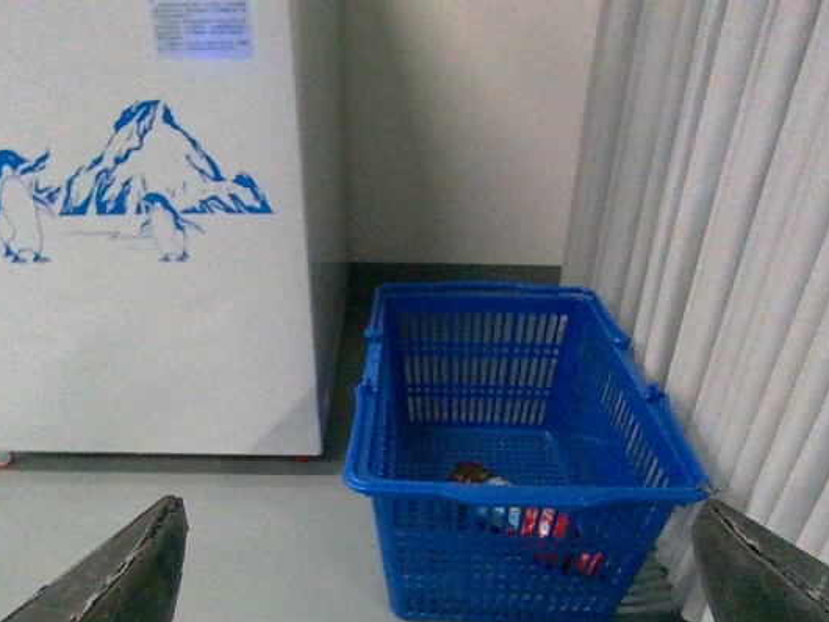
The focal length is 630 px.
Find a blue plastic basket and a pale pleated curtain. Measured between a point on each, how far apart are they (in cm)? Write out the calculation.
Blue plastic basket: at (501, 554), depth: about 66.6 cm
Pale pleated curtain: at (759, 235), depth: about 53.2 cm
Offset across the image: about 36.9 cm
Depth offset = 66.6 - 53.2 = 13.4 cm
Straight-line distance = sqrt(offset across the image^2 + depth offset^2) = sqrt(36.9^2 + 13.4^2) = 39.3 cm
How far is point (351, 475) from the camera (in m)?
0.598
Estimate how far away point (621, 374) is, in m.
0.744
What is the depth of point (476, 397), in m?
1.003
